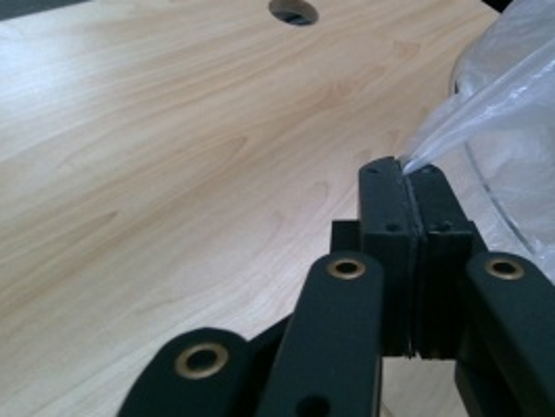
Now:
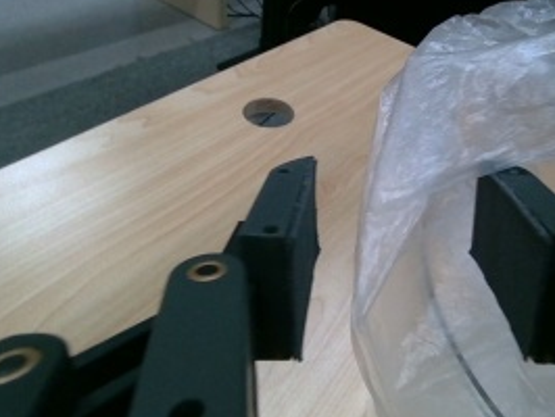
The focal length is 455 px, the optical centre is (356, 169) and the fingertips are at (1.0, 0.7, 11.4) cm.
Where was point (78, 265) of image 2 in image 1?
[100, 115]
